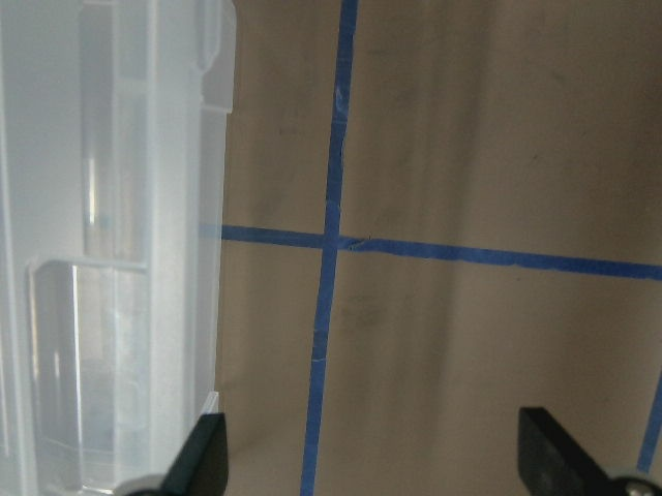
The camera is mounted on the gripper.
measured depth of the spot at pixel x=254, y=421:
34 cm
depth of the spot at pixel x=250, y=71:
30 cm
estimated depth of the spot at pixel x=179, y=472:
11 cm
